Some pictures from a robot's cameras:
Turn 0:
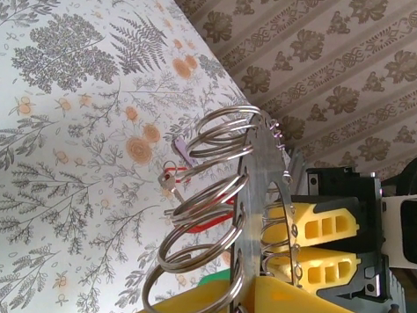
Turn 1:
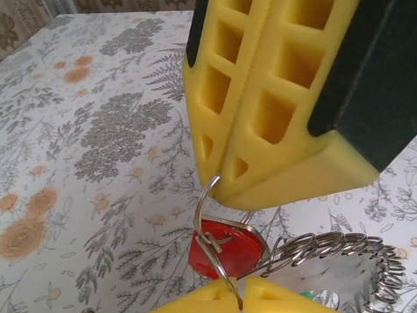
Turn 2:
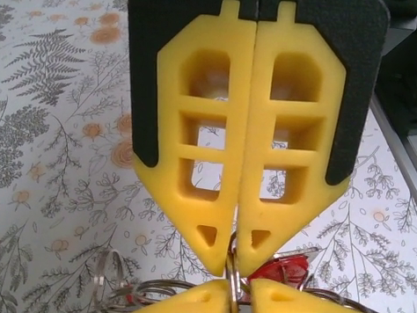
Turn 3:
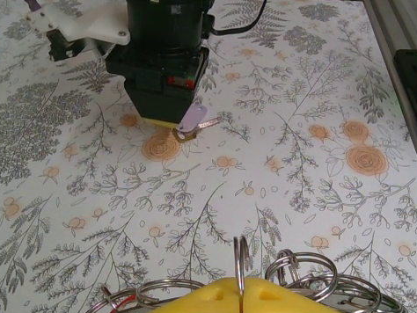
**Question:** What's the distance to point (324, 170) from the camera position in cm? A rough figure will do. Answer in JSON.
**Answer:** {"estimate_cm": 32}

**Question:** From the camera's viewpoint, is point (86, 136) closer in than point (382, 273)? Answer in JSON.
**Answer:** {"estimate": false}

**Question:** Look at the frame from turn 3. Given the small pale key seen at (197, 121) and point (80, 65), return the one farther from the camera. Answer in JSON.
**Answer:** {"estimate": "point (80, 65)"}

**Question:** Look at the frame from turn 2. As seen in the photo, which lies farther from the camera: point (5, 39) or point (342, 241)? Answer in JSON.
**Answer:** {"estimate": "point (5, 39)"}

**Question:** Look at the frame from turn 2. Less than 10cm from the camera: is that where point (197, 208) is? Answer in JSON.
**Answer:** {"estimate": true}

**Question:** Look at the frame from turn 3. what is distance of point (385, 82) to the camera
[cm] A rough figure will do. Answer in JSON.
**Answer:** {"estimate_cm": 40}

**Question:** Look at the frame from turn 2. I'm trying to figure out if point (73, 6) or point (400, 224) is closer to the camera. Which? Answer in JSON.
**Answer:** {"estimate": "point (400, 224)"}

